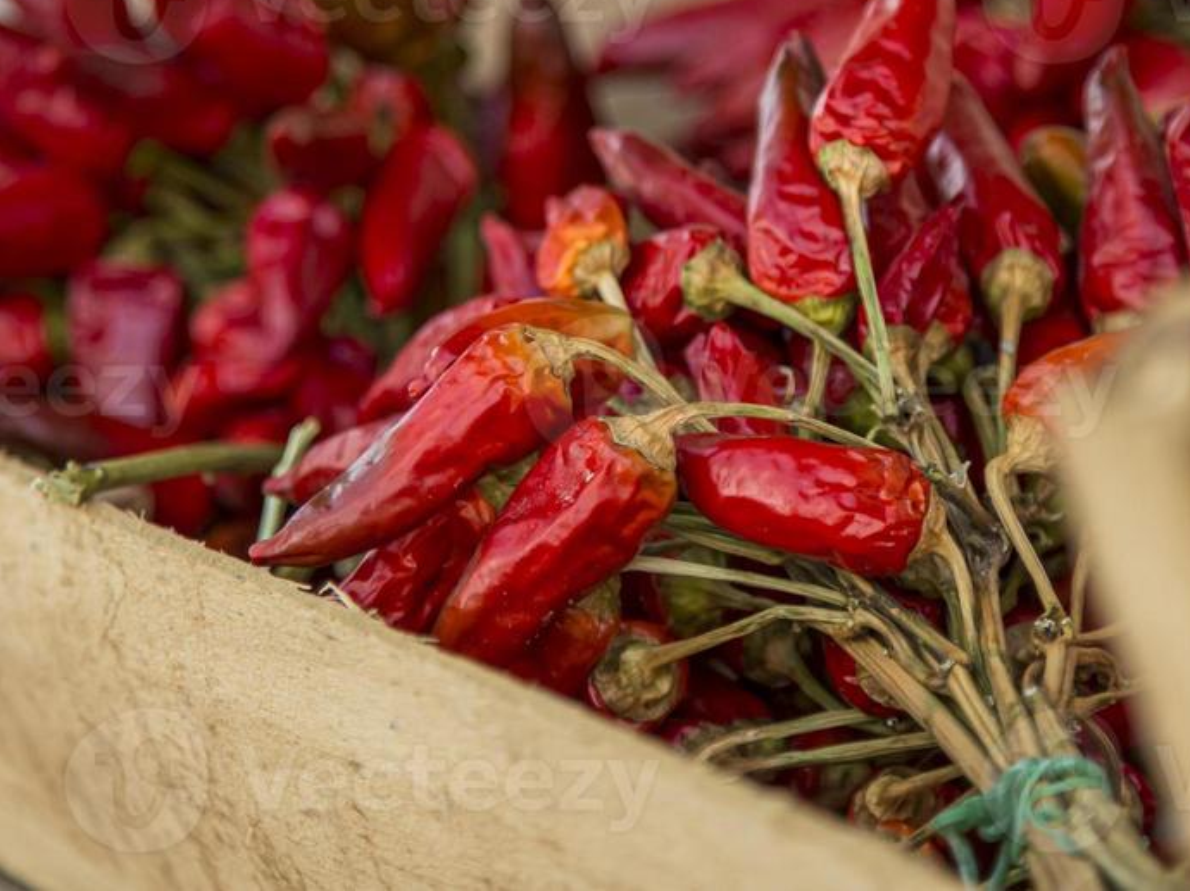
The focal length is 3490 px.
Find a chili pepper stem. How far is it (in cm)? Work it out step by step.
Pixel: (154, 469)
Opposite edges: (35, 486), (278, 452)
Apparent size = sqrt((278 - 35)**2 + (486 - 452)**2) = 245 px
Physical size ~ 3.0 cm
Depth = focal length * physical size / apparent size = 3490 * 3.0 / 245 = 42.7 cm
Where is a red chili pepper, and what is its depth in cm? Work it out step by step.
Pixel: (433, 448)
Opposite edges: (261, 562), (561, 355)
Apparent size = sqrt((561 - 261)**2 + (562 - 355)**2) = 364 px
Physical size ~ 4.2 cm
Depth = focal length * physical size / apparent size = 3490 * 4.2 / 364 = 40.3 cm
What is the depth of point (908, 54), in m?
0.41
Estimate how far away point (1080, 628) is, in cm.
40.0
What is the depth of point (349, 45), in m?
0.49
